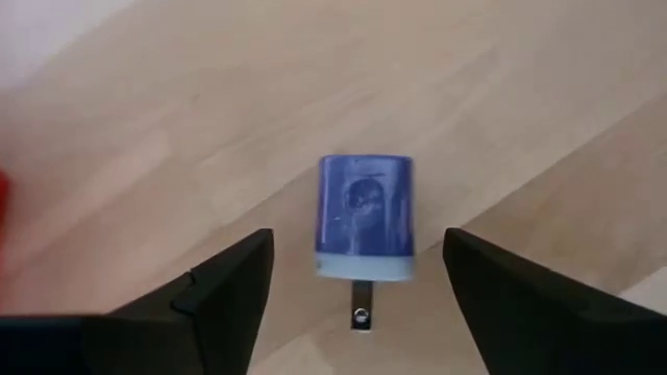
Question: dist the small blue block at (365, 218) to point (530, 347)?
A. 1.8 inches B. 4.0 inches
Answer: A

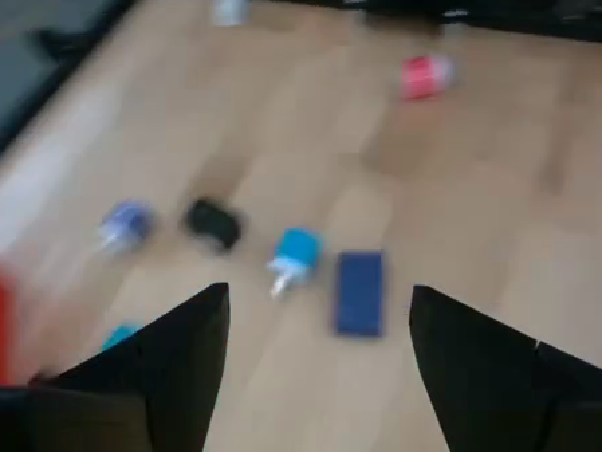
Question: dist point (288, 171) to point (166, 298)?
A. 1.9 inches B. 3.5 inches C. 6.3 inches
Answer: C

